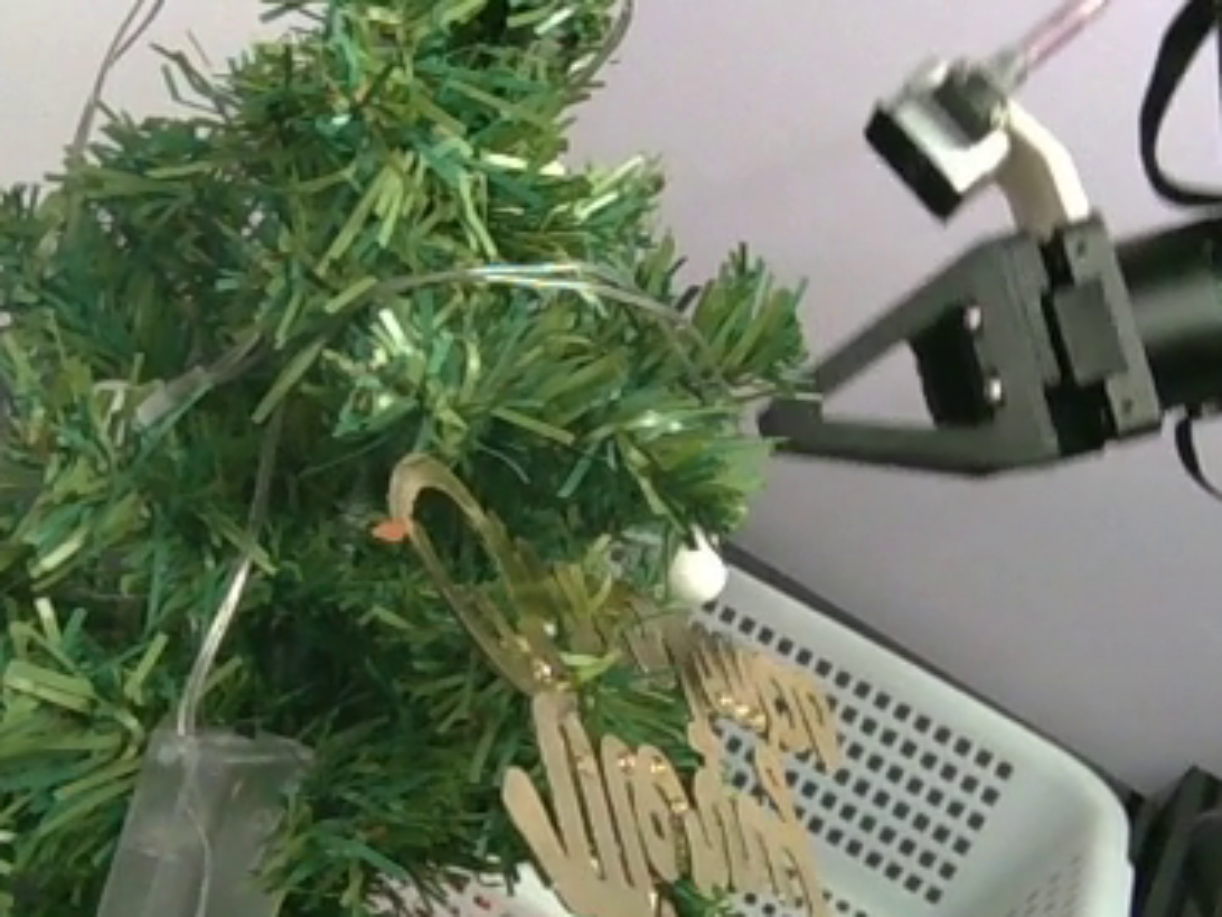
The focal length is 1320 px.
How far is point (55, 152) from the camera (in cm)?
82.3
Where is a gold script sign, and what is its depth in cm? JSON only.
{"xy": [619, 827], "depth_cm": 19.9}
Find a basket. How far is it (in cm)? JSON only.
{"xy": [971, 838], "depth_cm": 61.3}
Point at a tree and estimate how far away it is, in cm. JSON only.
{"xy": [350, 263], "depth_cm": 21.5}
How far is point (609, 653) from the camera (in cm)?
21.8
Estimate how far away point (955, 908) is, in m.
0.610
